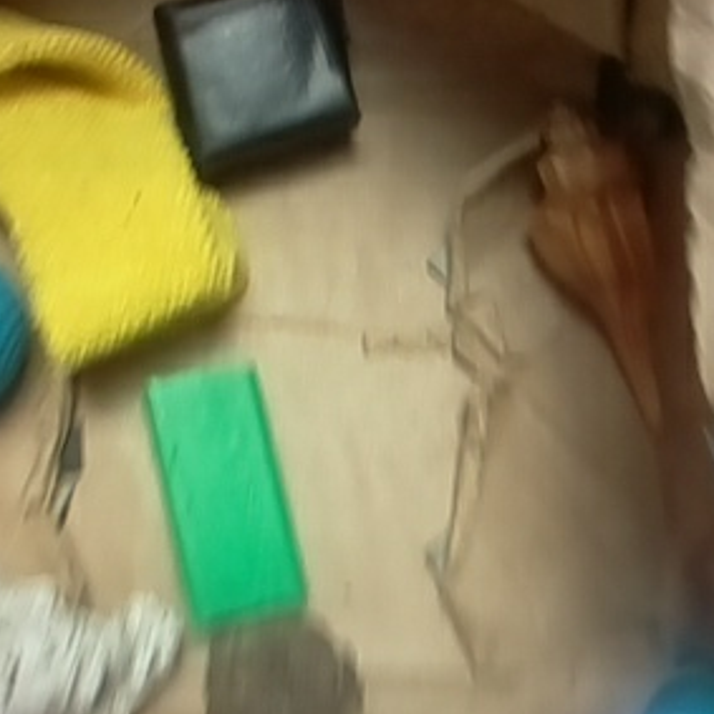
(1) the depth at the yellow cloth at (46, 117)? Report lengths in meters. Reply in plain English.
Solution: The estimated depth of the yellow cloth at (46, 117) from the camera is 0.206 m.
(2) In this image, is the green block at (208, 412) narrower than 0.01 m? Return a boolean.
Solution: false
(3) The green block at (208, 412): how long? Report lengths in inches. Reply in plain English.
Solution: The estimated length of the green block at (208, 412) is 2.4 in.
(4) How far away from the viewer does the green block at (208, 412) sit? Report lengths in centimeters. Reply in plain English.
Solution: From the lens, the green block at (208, 412) is about 20.7 cm away.
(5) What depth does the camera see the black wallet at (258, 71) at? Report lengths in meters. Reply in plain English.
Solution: The range from the camera to the black wallet at (258, 71) is 0.209 m.
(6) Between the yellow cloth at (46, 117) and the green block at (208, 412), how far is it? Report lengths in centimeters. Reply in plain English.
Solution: Going straight from the green block at (208, 412) to the yellow cloth at (46, 117) covers 8.5 cm.
